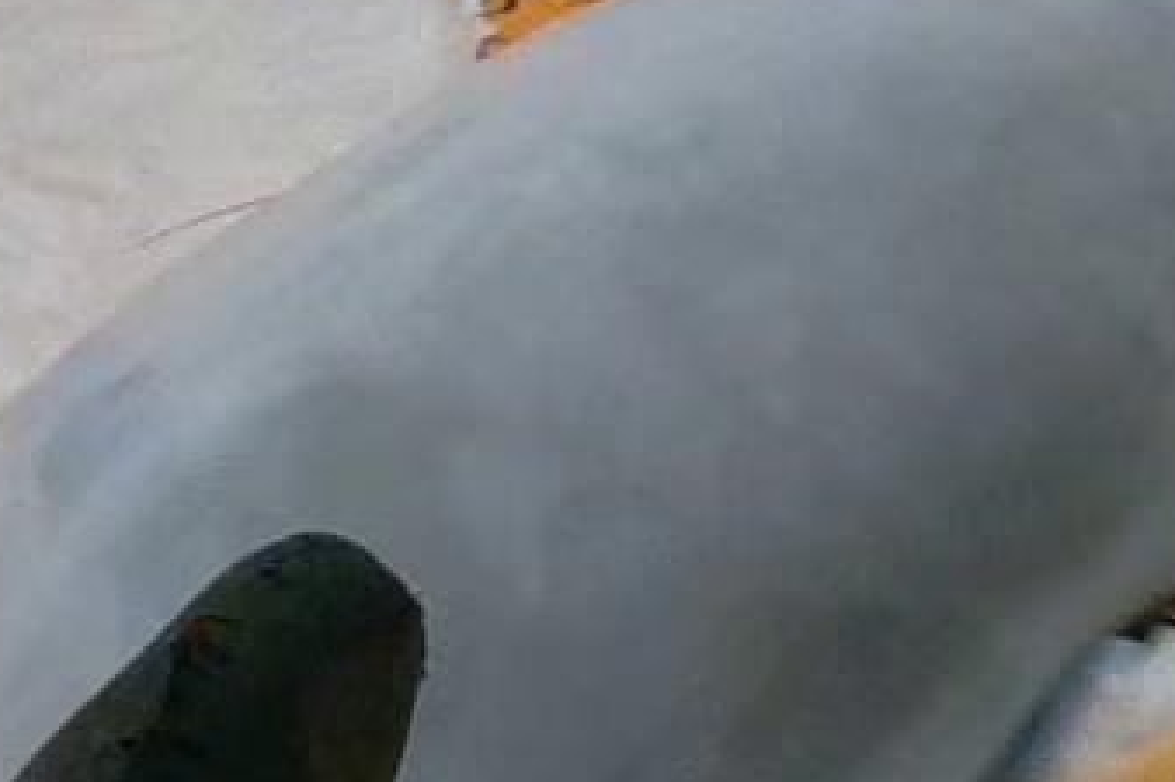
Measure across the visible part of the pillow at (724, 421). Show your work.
True size ≈ 13.9 cm
Edges: (429, 125), (1021, 718)
Size in the image = √((1021 - 429)² + (718 - 125)²) = 838 px
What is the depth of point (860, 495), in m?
0.195
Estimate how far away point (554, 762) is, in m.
0.170
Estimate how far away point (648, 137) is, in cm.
22.1
